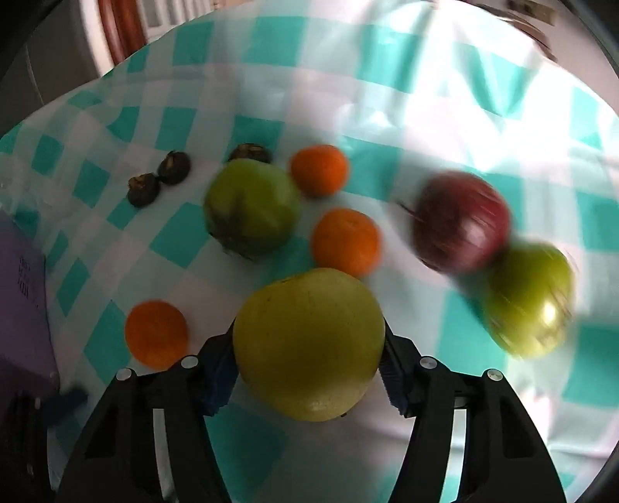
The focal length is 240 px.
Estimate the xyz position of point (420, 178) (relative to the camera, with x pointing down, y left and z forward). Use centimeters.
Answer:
(-6.5, -9.0, 17.4)

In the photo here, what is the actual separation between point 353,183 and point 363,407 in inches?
6.24

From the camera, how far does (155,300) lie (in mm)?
133

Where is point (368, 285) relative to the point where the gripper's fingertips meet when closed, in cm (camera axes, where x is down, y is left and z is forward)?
(-1.9, -3.5, 1.4)

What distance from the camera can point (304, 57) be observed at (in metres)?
0.15

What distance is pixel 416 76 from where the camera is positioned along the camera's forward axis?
12.8 cm

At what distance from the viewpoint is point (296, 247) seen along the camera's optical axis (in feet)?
0.52

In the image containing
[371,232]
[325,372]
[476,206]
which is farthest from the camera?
[371,232]

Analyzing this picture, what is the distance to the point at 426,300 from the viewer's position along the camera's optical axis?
13.7 cm

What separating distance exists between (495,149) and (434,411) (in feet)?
0.64

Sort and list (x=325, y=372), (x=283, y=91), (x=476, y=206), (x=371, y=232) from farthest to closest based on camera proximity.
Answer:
1. (x=283, y=91)
2. (x=371, y=232)
3. (x=476, y=206)
4. (x=325, y=372)

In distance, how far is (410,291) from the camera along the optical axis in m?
0.14

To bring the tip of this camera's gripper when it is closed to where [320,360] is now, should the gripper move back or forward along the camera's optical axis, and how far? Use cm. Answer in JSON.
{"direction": "back", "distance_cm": 5.4}

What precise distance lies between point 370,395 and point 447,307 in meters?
0.07

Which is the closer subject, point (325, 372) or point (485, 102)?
point (325, 372)

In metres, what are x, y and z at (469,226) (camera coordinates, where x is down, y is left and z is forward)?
(-0.015, -0.079, 0.099)

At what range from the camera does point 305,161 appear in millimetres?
160

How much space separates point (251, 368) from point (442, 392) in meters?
0.07

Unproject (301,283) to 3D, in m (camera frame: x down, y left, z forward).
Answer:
(0.010, 0.003, 0.090)

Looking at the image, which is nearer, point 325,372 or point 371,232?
point 325,372

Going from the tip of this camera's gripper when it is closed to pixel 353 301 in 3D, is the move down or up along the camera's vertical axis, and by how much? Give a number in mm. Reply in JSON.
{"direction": "up", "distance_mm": 20}

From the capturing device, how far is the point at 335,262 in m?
0.13

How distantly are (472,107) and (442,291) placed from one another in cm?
14.5

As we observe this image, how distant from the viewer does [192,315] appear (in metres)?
0.13

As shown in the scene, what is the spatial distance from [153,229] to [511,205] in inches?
11.48

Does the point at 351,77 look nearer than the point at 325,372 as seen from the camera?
No

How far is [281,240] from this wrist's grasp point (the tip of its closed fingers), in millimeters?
51
